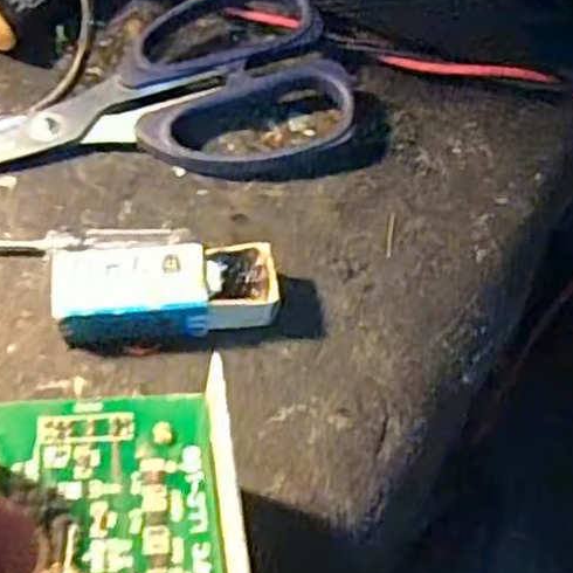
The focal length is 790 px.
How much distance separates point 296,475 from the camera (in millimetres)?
239

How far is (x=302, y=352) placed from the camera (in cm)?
25.6

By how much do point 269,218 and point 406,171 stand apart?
0.174 feet

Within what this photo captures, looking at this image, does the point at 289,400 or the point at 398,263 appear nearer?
the point at 289,400

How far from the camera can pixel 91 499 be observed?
6.71 inches

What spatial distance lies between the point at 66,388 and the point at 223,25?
162 mm

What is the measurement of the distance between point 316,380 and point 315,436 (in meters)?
0.017

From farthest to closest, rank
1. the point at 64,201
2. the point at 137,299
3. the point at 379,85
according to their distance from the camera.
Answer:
the point at 379,85
the point at 64,201
the point at 137,299

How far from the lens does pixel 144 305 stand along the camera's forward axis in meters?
0.236

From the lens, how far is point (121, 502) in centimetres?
17.1

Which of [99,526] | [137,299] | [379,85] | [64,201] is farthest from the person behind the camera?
[379,85]

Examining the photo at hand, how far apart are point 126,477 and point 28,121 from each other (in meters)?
0.156

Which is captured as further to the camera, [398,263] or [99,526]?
[398,263]

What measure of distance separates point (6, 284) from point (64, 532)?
0.114 meters

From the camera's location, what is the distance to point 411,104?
1.003 feet

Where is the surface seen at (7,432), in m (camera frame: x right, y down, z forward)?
(-0.062, 0.032, 0.174)

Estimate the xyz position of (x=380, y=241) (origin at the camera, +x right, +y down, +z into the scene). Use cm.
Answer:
(3.1, -1.6, 27.7)

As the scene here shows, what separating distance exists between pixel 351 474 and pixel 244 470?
30 millimetres

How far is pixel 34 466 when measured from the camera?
6.74 inches

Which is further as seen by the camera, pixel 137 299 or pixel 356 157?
pixel 356 157

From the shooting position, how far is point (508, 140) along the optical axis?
0.999 ft

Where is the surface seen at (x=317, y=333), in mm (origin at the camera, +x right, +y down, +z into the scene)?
(9, 14, 260)

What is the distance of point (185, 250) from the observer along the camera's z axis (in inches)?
9.69
